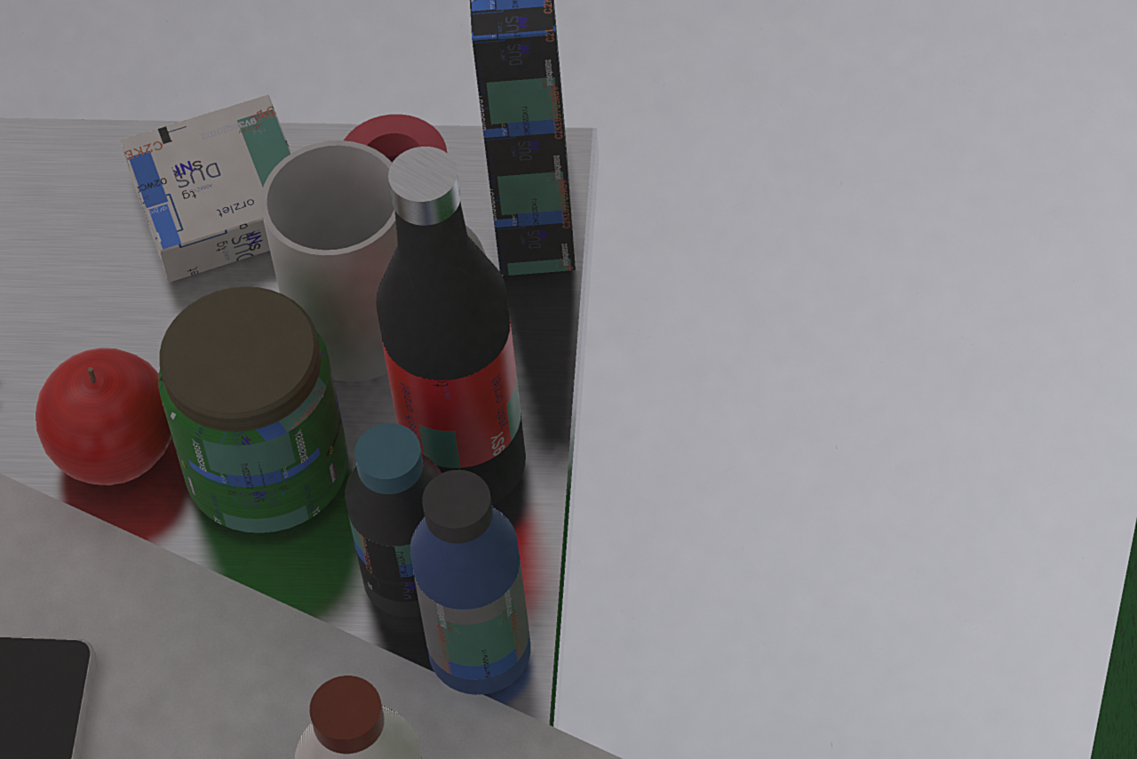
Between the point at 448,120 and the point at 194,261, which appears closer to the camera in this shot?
the point at 194,261

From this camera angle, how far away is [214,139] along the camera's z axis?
1.621m

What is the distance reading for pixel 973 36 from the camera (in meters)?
2.792

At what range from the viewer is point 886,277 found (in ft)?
8.696

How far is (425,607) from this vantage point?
1.413m

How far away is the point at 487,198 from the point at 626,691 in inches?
35.03

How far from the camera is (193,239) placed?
1.585 m

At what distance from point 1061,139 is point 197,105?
0.769 meters

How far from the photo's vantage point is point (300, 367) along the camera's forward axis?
144.5 centimetres

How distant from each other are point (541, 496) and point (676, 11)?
1367mm

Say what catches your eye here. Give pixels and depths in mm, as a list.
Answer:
- bottle (470, 587): 1382 mm
- mug (335, 216): 1559 mm

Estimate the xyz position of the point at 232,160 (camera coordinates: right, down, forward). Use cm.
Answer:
(-17.4, -11.3, 161.2)

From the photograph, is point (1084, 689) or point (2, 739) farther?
point (1084, 689)

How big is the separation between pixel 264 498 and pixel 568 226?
21.3 cm

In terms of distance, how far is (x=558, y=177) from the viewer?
1.530m

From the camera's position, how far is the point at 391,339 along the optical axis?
55.72 inches

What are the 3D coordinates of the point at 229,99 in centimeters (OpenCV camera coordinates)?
(-30.5, -25.1, 279.7)

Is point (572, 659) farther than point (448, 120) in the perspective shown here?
No
